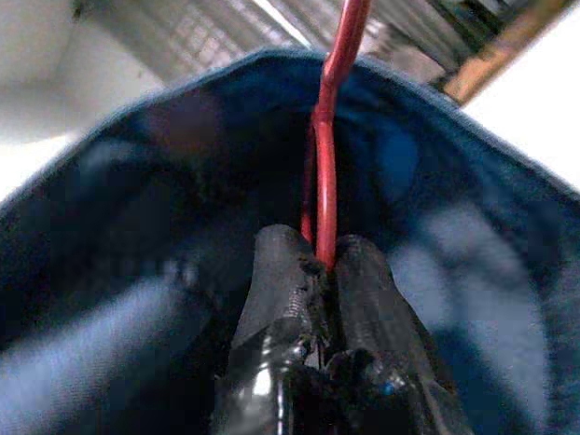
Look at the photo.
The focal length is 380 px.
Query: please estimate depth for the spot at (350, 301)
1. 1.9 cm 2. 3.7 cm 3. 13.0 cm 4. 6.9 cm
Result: 4
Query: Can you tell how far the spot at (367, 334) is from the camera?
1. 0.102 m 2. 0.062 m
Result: 2
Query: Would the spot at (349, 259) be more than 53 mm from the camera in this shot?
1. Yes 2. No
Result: 1
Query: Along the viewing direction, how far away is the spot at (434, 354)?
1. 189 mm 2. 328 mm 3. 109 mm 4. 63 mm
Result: 4
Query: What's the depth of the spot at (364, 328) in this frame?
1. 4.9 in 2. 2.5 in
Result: 2
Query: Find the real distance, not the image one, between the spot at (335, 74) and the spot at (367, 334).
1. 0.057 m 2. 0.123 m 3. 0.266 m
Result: 1
